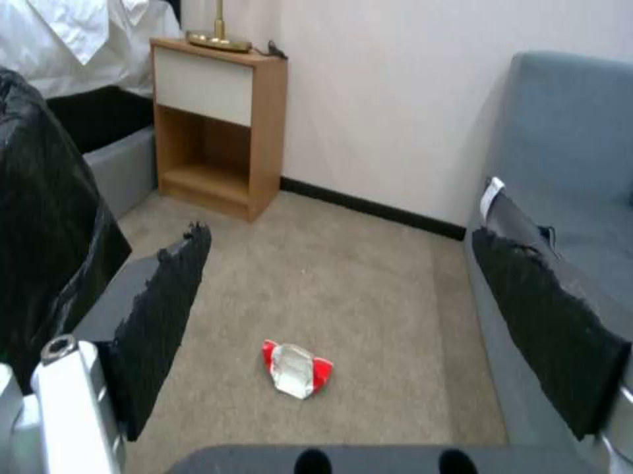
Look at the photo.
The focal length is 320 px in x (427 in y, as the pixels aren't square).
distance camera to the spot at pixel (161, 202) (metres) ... 1.23
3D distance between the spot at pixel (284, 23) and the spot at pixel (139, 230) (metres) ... 0.82
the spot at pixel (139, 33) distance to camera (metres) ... 1.14
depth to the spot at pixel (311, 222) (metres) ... 1.29
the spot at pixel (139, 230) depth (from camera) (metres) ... 1.07
